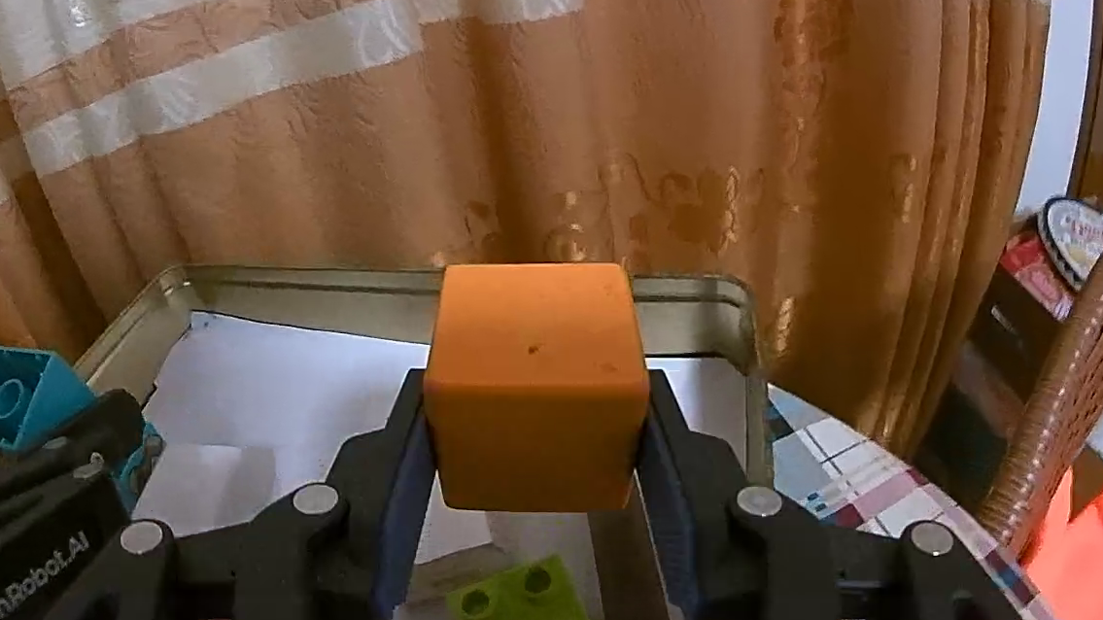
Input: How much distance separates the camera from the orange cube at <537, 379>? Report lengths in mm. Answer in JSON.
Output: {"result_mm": 99}
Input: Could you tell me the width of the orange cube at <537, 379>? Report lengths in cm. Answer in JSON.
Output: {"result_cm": 4}
